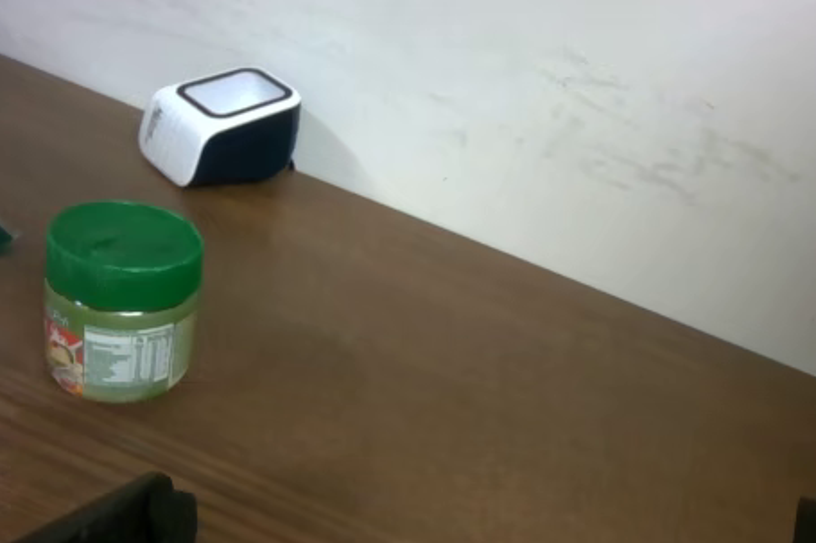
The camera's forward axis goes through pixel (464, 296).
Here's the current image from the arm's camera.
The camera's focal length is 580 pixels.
### Could you estimate how far the jar is from the gripper's fingertips in each direction? Please give signed x, y, z in mm, where the axes are x right, y up, z backward.
(-157, 59, -173)

